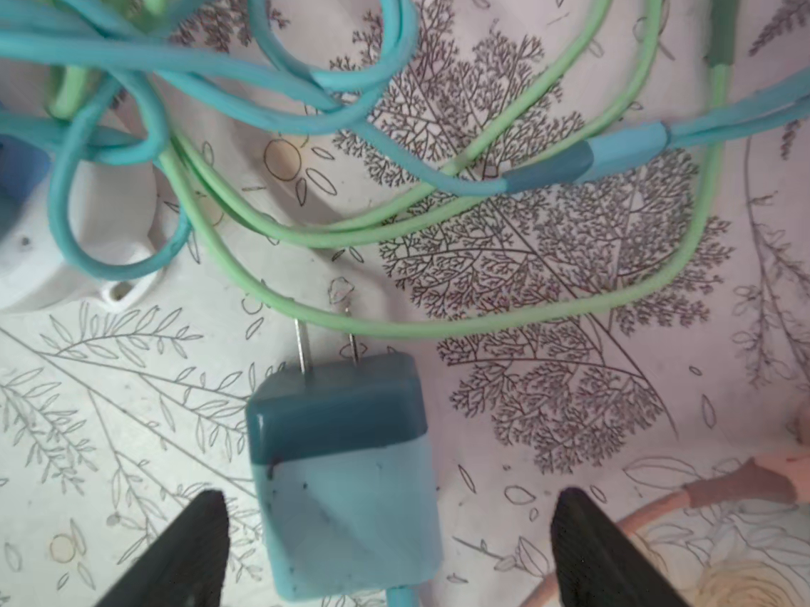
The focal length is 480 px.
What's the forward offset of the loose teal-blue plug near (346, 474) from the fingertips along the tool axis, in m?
0.013 metres

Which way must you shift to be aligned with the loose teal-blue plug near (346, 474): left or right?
left

